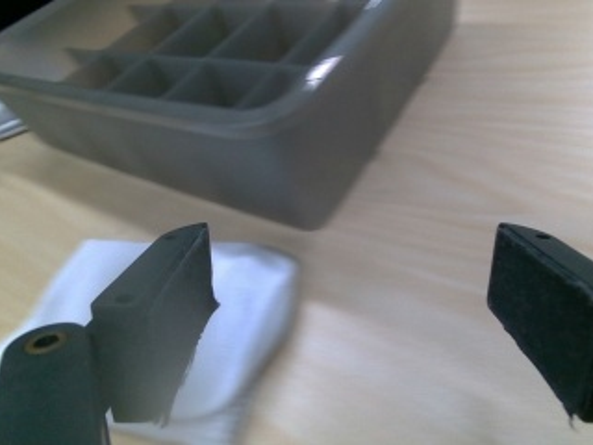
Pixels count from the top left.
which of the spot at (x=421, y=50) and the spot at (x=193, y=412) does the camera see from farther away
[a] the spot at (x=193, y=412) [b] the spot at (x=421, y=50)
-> [b] the spot at (x=421, y=50)
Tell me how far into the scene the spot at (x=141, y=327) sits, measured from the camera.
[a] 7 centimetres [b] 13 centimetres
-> [a] 7 centimetres
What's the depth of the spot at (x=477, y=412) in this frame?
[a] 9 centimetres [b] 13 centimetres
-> [b] 13 centimetres
